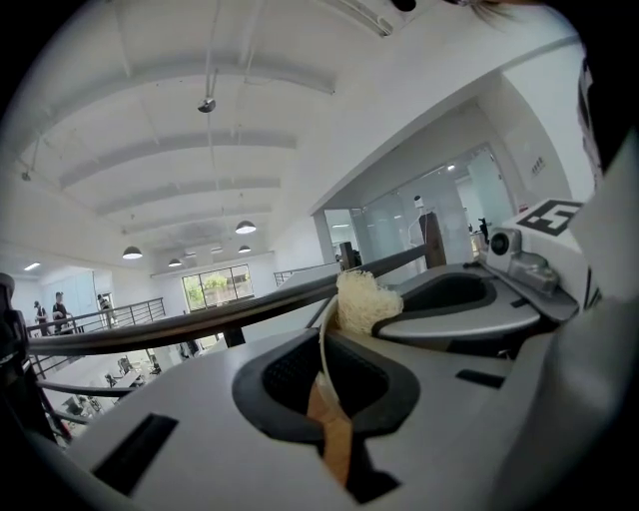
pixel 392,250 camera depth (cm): 396
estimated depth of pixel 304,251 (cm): 440
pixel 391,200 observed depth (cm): 365
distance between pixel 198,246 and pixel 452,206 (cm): 848
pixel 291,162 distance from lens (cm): 350
